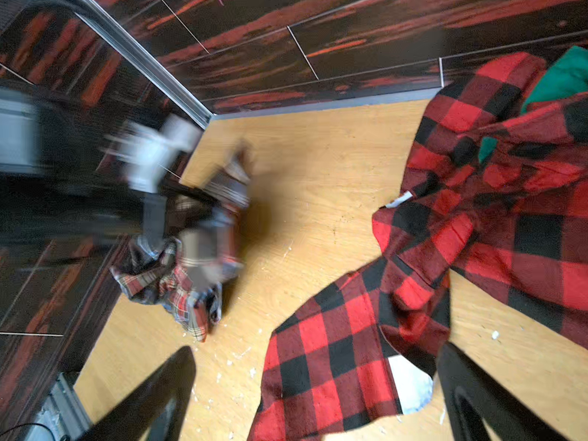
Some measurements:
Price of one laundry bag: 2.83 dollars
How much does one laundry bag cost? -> 2.83 dollars
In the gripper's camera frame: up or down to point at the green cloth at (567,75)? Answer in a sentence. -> I'd say up.
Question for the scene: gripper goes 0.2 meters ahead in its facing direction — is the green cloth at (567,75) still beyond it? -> yes
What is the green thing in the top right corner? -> a piece of cloth
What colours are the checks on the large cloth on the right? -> red and black
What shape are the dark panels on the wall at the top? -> rectangular
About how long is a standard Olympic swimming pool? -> An Olympic swimming pool is 50 metres long.
